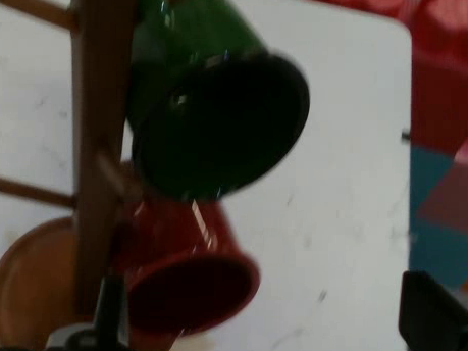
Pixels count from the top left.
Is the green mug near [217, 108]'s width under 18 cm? yes
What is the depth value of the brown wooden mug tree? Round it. Somewhere near 25 cm.
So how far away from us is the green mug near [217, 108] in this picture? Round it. The depth is 33 cm.
